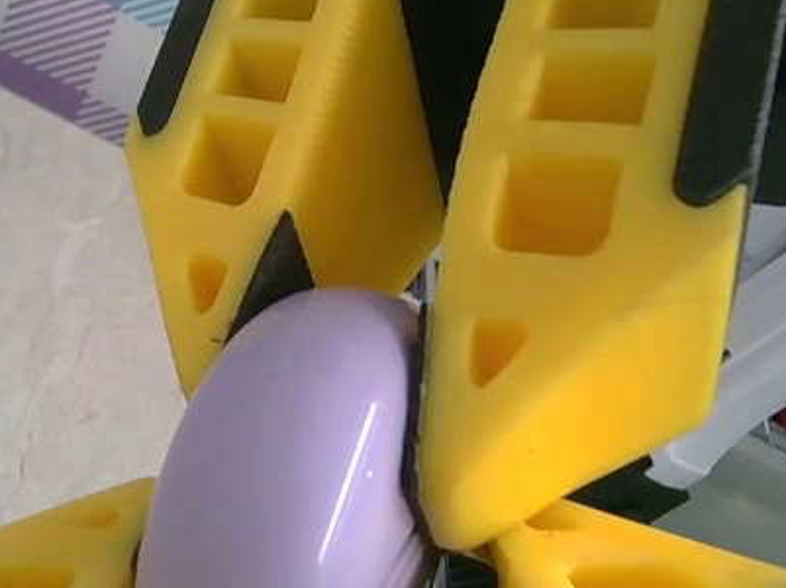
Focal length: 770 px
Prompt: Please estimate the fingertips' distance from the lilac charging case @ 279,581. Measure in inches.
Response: Around 1.4 in.

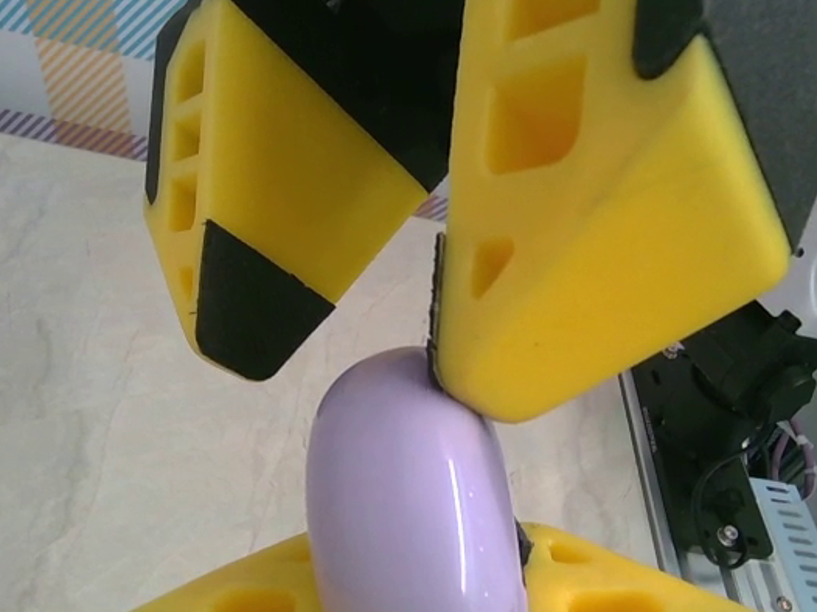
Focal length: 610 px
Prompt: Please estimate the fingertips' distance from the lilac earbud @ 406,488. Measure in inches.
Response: Around 1.6 in.

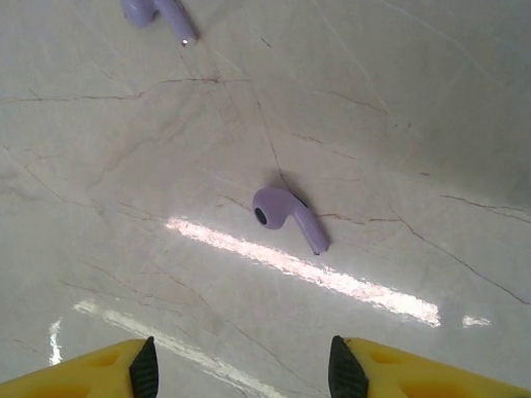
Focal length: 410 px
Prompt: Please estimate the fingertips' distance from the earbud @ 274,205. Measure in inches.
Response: Around 2.5 in.

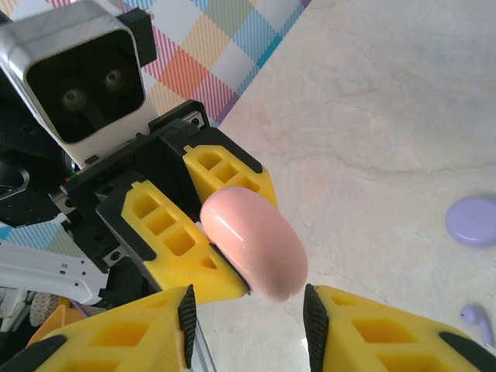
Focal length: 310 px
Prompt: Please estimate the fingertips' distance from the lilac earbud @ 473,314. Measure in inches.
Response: Around 10.8 in.

